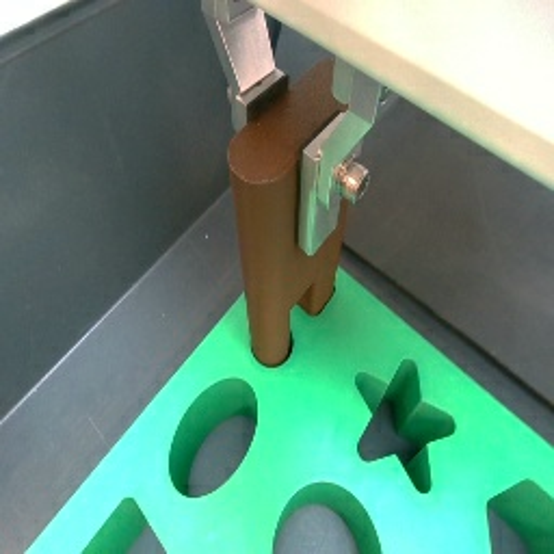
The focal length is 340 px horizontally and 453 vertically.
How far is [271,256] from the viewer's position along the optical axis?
134 millimetres

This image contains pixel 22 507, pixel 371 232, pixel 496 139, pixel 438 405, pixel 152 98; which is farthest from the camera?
pixel 371 232

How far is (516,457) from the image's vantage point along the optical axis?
17.9cm

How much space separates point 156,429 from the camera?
187mm

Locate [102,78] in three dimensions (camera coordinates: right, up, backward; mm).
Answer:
(-115, 102, -230)

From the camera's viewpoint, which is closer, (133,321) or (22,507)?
(22,507)

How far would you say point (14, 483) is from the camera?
0.222 meters

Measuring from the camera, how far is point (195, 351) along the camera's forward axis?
0.208 metres

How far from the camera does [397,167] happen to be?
276 millimetres

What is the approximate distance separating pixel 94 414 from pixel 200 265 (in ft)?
0.395

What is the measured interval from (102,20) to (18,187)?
9.7 cm

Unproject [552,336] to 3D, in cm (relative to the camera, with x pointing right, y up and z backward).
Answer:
(19.5, -3.1, -23.1)

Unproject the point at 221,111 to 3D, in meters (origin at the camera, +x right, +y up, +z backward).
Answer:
(-0.046, 0.117, -0.318)

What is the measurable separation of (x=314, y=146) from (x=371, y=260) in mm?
197

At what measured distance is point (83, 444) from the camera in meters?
0.232

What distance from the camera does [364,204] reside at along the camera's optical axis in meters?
0.292

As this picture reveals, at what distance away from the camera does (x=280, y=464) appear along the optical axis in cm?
17.9

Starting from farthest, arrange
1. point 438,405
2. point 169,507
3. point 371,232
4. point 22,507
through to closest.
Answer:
point 371,232, point 22,507, point 438,405, point 169,507

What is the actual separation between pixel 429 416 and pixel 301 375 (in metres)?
0.078

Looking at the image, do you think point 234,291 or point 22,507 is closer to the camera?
point 22,507

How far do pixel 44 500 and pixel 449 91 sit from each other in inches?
10.73

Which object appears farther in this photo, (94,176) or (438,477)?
(94,176)

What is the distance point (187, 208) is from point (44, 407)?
0.544ft
